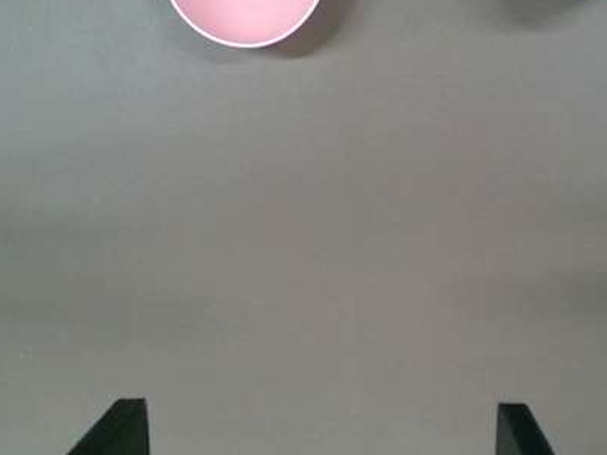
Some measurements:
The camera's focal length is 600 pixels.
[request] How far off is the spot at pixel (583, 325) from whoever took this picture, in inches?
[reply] 20.9 inches
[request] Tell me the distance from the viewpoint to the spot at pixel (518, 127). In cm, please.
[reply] 49.9 centimetres
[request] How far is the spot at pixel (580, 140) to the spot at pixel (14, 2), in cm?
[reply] 52.5 centimetres
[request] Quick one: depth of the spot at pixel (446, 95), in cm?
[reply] 50.5 centimetres
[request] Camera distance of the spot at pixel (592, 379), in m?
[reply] 0.543 metres
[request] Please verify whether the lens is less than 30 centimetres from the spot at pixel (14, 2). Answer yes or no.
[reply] No
